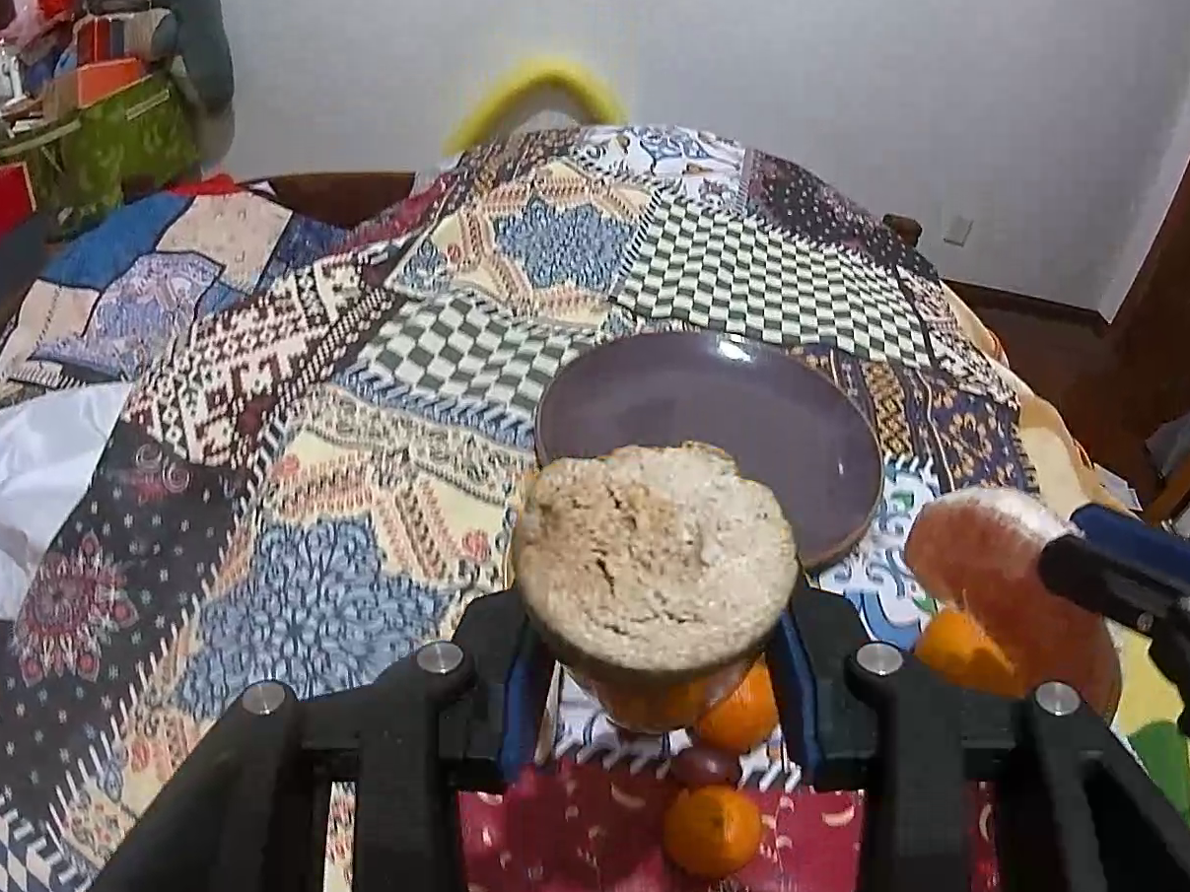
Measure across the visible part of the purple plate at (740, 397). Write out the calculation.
Physical size ≈ 19.5 cm
Edge pixels: (563, 367), (879, 492)
Apparent size = √((879 − 563)² + (492 − 367)²) = 340 px
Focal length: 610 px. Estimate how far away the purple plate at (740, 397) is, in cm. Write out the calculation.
Depth = focal length × physical size ÷ apparent size = 610 × 19.5 ÷ 340 = 35.0 cm
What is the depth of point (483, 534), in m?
0.270
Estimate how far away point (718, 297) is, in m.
0.494
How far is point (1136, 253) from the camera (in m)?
1.732
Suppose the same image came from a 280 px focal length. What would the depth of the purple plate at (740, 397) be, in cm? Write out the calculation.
Depth = focal length × physical size ÷ apparent size = 280 × 19.5 ÷ 340 = 16.1 cm
